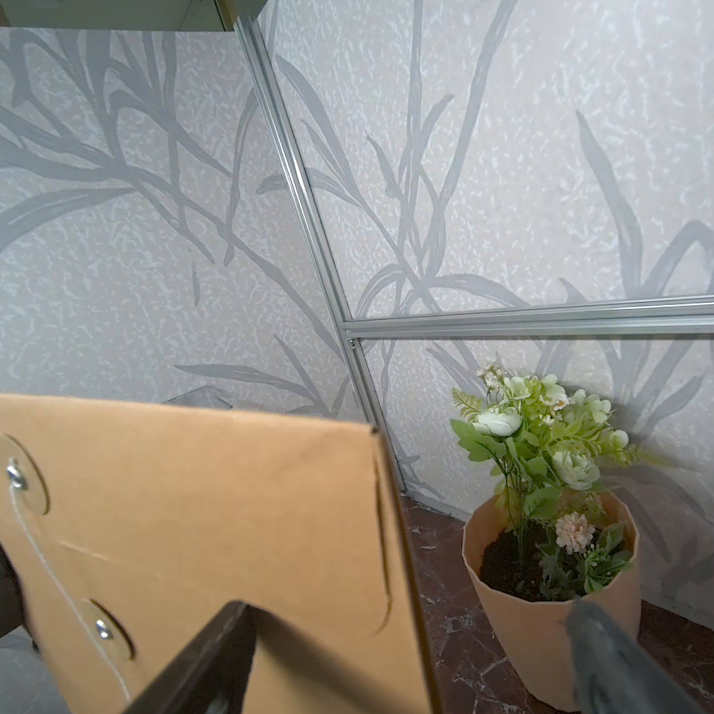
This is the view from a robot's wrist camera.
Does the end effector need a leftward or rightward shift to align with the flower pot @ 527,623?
Right
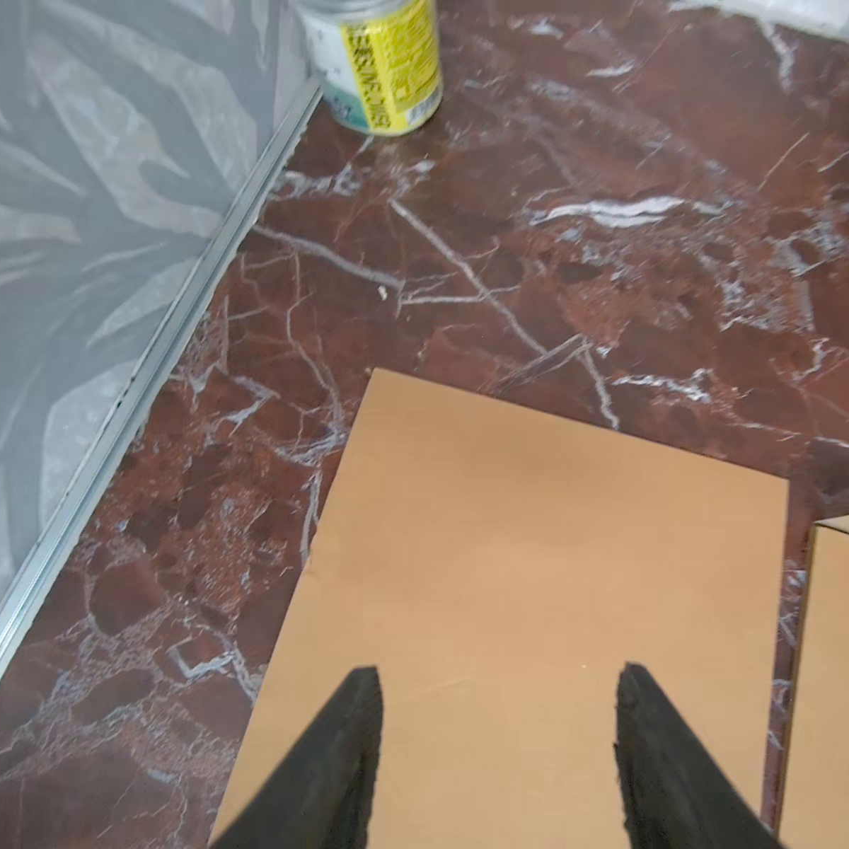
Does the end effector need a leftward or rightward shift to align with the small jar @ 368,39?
Left
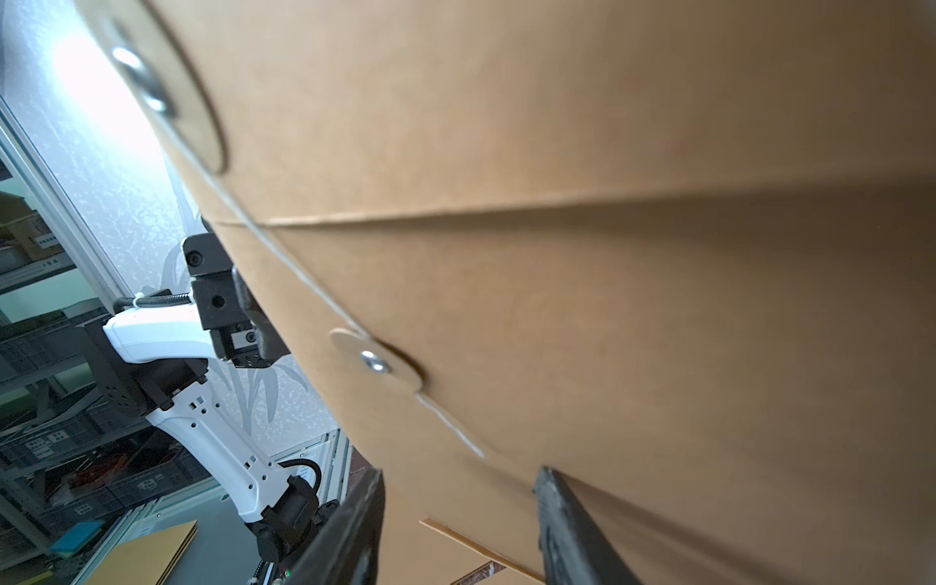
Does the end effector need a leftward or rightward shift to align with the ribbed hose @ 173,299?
Left
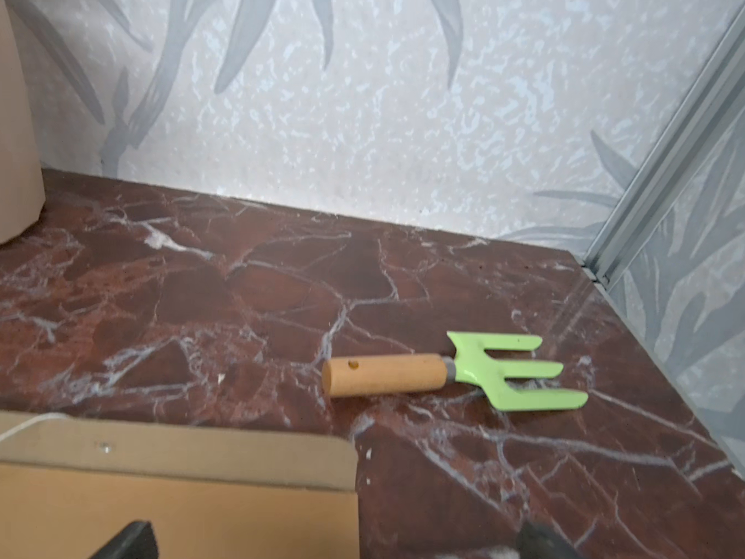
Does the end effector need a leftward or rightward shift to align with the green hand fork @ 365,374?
Right
